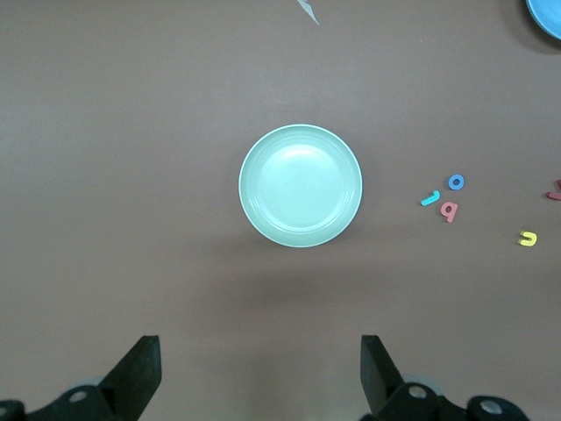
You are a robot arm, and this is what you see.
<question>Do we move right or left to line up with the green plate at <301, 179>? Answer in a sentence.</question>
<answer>To center on the green plate at <301, 179>, the arm must translate right.</answer>
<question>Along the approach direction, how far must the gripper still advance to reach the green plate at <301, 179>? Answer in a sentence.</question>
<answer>Ignoring sideways offset, the green plate at <301, 179> is ahead of the fingertips along the approach axis by 40.7 centimetres.</answer>
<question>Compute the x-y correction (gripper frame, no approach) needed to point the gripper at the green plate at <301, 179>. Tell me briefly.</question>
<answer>Move the gripper 3.9 centimetres right and 8.5 centimetres up.</answer>
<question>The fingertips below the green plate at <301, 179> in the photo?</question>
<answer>Yes.</answer>
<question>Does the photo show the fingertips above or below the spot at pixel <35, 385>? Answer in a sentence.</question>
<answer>In the photo, the fingertips are above the spot at pixel <35, 385>.</answer>
